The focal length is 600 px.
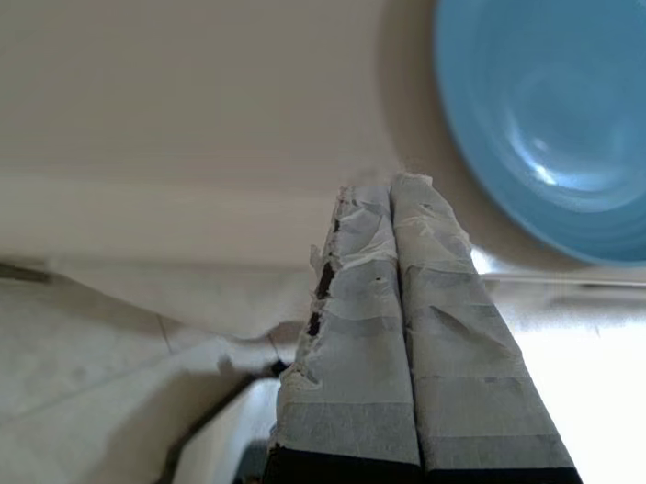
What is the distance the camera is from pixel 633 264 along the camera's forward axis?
0.285m

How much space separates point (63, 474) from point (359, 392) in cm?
105.6

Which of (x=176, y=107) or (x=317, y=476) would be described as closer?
(x=317, y=476)

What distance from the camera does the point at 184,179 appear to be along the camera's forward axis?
24.7 cm

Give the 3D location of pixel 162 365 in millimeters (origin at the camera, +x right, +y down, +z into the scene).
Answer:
(-275, 211, 1034)

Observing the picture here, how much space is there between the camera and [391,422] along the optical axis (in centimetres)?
7.6

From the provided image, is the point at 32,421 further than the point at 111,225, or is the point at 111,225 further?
the point at 32,421

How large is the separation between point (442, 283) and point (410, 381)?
0.84 inches

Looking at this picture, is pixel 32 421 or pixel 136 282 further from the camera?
pixel 32 421

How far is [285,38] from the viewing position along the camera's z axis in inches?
10.39

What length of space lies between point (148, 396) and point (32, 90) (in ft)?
2.866

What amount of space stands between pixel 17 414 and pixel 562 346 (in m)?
0.991

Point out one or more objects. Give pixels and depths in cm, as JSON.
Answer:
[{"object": "light-blue plate", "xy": [595, 76], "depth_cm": 31.1}]

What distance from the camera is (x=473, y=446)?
0.242 ft

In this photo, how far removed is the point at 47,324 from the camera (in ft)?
3.234

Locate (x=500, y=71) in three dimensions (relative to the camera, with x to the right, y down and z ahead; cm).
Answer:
(8.9, -8.6, 29.5)

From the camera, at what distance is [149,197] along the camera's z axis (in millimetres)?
242

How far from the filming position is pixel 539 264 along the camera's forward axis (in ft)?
0.963
